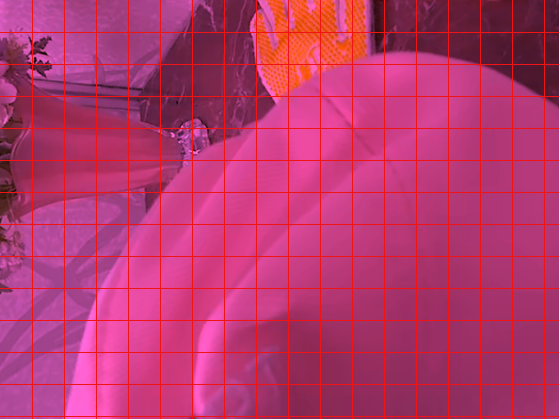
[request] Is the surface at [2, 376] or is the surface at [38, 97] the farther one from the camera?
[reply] The surface at [2, 376]
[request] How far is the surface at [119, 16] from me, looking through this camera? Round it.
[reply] 74 cm
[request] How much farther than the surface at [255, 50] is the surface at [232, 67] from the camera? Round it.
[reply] 9 cm
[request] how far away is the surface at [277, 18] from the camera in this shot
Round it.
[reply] 50 cm
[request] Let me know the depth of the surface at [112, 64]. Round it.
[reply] 86 cm
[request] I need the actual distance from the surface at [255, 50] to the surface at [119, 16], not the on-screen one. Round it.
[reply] 32 cm
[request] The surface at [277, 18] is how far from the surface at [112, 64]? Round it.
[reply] 46 cm
